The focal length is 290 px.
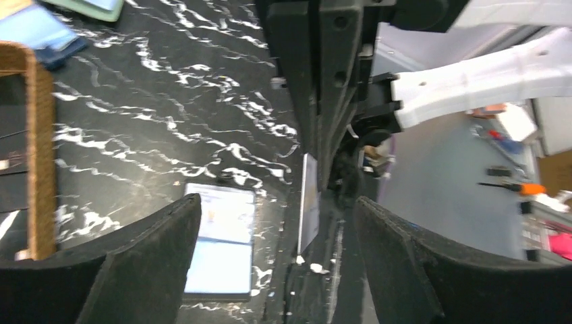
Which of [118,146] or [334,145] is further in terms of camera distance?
[118,146]

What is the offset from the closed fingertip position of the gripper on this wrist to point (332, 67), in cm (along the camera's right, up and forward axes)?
(3.3, 7.5, 2.1)

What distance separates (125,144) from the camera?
397mm

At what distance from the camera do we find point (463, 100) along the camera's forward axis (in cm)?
35.6

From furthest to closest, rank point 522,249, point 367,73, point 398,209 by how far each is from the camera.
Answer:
1. point 522,249
2. point 398,209
3. point 367,73

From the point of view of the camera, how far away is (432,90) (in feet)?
1.188

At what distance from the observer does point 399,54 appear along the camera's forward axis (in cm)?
67.4

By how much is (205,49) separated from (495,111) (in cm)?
64.6

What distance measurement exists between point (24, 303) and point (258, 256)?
1.244 ft

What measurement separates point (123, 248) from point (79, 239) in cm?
33.8

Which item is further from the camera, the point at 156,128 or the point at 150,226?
the point at 156,128

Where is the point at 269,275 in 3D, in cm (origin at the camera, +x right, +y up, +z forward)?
(-1.6, -15.6, 41.0)

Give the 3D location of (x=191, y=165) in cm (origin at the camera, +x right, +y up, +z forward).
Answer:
(-12.8, -0.1, 42.1)

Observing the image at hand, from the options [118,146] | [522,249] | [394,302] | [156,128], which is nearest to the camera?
[394,302]

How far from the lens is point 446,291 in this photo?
0.211 ft

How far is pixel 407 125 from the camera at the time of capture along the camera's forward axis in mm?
400

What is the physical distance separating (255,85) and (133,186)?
0.257 meters

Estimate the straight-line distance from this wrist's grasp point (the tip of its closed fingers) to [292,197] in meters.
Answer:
0.316

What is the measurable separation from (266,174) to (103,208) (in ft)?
0.737

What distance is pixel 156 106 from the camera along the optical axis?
43.0 centimetres

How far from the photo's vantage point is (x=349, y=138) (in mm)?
480

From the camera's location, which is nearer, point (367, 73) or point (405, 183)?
point (367, 73)

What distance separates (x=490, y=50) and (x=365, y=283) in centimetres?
53.5

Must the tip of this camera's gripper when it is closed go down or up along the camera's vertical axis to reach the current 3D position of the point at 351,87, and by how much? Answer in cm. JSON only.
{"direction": "up", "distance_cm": 7.3}

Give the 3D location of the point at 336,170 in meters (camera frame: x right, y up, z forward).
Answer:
(0.094, -0.010, 0.497)

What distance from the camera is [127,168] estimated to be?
0.388m

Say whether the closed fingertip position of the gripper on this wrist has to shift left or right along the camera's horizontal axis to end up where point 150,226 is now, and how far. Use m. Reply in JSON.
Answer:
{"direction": "left", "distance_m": 0.041}
